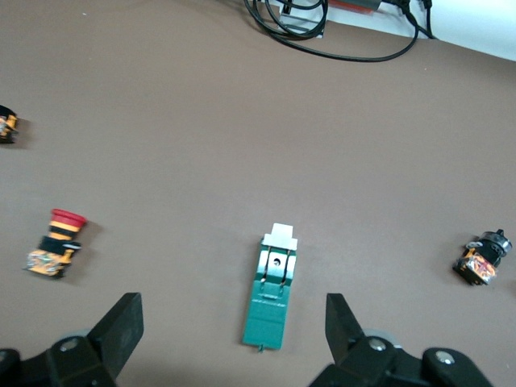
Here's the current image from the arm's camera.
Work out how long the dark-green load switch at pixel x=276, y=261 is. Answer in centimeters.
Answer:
14.1 cm
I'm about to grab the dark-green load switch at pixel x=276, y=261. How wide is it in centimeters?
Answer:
4.3 cm
